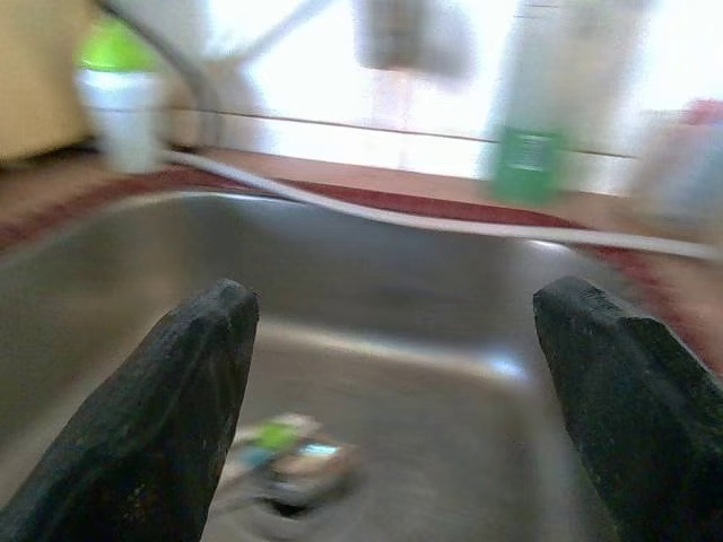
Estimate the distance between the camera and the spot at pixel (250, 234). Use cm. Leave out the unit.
40.1
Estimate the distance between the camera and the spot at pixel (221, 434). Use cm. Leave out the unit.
7.8
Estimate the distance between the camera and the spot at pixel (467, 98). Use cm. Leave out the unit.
40.7
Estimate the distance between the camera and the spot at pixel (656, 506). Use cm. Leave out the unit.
6.3
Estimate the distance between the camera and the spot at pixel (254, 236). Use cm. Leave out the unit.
40.1
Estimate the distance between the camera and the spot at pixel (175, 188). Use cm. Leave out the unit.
39.1
